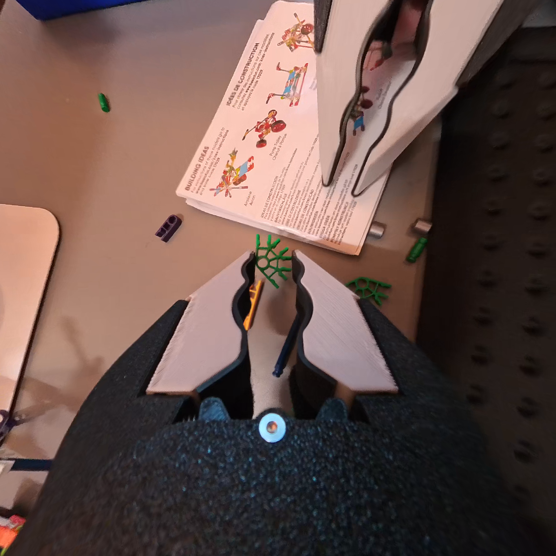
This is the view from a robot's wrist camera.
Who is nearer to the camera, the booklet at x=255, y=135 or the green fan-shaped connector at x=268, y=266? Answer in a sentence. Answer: The green fan-shaped connector is in front.
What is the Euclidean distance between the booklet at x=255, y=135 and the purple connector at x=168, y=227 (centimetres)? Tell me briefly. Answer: About 10.3 centimetres.
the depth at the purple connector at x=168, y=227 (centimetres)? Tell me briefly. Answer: Depth: 19.8 centimetres.
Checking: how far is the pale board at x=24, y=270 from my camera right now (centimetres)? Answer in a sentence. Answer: I'd estimate 21.6 centimetres.
